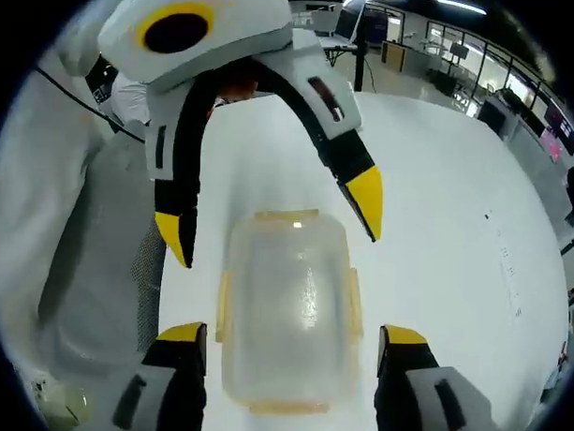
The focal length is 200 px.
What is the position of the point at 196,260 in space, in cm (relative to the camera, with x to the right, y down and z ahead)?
(-12.9, 6.1, 25.4)

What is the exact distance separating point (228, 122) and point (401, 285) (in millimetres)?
507

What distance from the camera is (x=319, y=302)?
8.23 inches

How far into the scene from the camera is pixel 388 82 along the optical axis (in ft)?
8.06

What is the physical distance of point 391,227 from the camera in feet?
0.83

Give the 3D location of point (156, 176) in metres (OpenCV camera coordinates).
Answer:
(-0.083, -0.026, 0.105)

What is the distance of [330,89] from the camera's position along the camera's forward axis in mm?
81

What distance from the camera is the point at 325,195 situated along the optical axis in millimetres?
292

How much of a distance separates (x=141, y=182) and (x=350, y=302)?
37.9cm

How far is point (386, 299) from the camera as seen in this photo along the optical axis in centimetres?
20.0

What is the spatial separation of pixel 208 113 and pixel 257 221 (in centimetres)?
18.3

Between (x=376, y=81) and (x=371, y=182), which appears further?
(x=376, y=81)

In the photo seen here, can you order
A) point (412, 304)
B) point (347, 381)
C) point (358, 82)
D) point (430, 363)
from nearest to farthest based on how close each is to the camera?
point (430, 363)
point (347, 381)
point (412, 304)
point (358, 82)

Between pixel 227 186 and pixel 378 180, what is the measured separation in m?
0.27

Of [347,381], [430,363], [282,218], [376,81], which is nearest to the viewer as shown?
[430,363]

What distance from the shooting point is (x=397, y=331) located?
0.08 meters

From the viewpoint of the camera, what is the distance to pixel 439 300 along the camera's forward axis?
0.609 ft

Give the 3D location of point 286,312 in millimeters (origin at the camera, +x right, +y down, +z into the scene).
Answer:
(-1, 110, 206)

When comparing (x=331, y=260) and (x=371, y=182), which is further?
(x=331, y=260)

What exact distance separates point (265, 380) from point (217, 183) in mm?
311

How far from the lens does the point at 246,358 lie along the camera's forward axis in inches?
7.00

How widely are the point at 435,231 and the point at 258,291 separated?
0.894 ft
